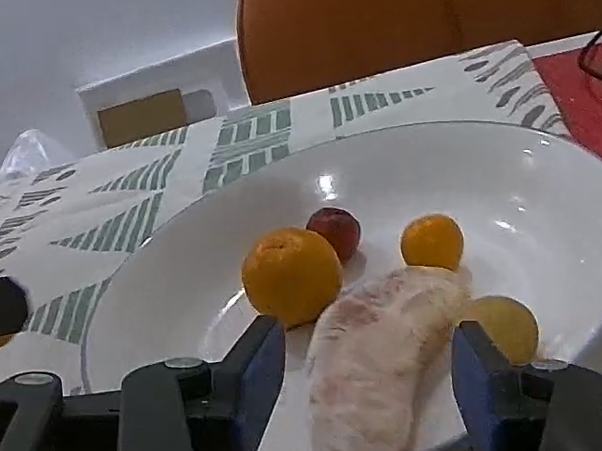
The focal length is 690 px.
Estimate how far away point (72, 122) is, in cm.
180.2
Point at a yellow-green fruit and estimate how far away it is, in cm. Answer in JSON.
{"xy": [507, 319], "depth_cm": 21.0}
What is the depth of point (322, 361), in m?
0.21
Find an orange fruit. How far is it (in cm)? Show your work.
Pixel: (291, 269)
Endpoints: (257, 310), (325, 239)
Apparent span = sqrt((325 - 257)**2 + (310 - 239)**2) = 98 px
Actual span ~ 3.8 cm
Distance from the camera = focal length * actual span / apparent span = 690 * 3.8 / 98 = 26.8 cm
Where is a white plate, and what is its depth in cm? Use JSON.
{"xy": [543, 214], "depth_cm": 26.3}
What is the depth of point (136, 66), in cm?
174.9
